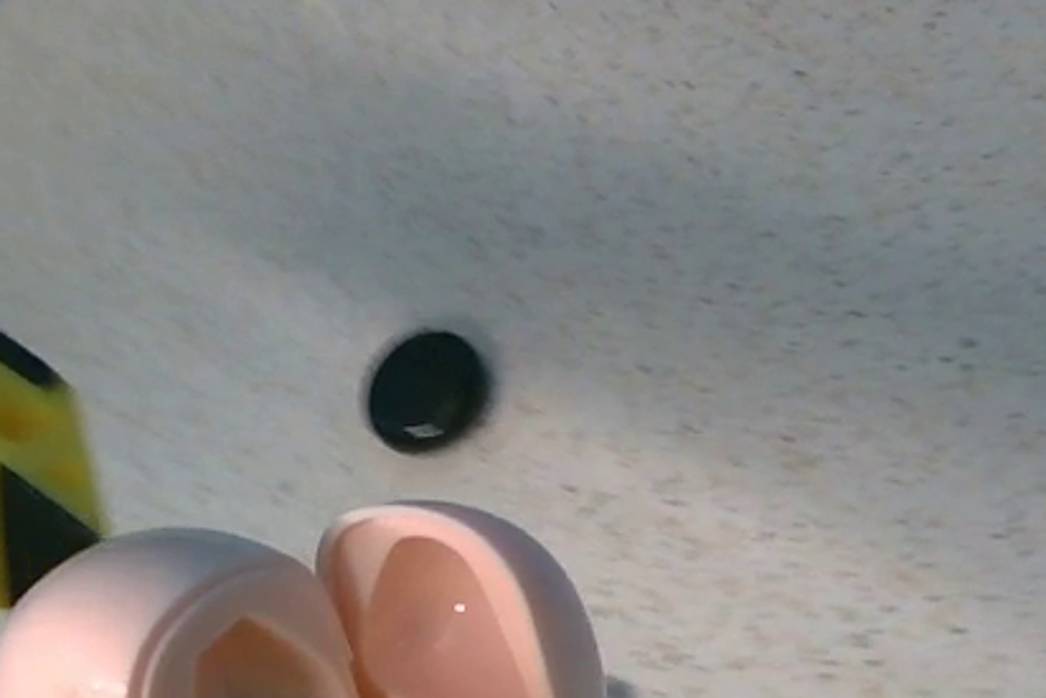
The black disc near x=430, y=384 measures 4.7 centimetres across.
